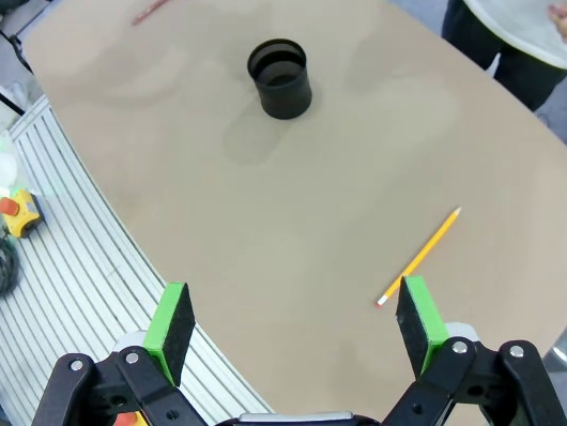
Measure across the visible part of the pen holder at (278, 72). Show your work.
Physical size ≈ 12.0 cm
Opposite edges: (268, 40), (297, 115)
Size in the image = √((297 - 268)² + (115 - 40)²) = 80 px
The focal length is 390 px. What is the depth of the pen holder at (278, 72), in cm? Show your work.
Depth = focal length × physical size / size in the image = 390 × 12.0 / 80 = 58.5 cm
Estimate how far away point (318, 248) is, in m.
0.531
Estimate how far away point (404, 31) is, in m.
0.623
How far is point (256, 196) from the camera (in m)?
0.565
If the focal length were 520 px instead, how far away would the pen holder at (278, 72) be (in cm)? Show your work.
Depth = focal length × physical size / size in the image = 520 × 12.0 / 80 = 78.0 cm
